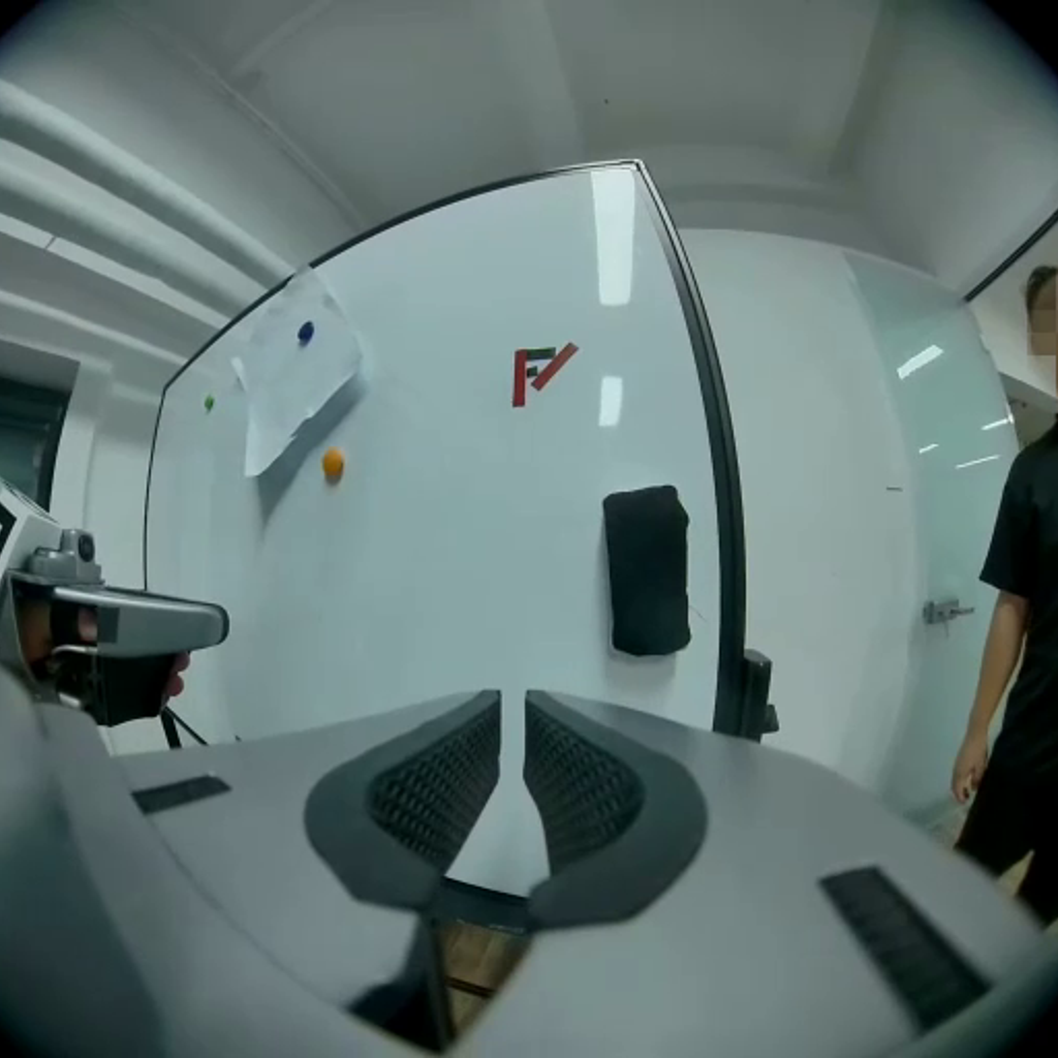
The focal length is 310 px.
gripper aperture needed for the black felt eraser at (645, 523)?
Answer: approx. 5.6 centimetres
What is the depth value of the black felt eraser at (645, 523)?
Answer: approx. 21.3 centimetres
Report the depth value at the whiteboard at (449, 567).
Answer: approx. 27.0 centimetres
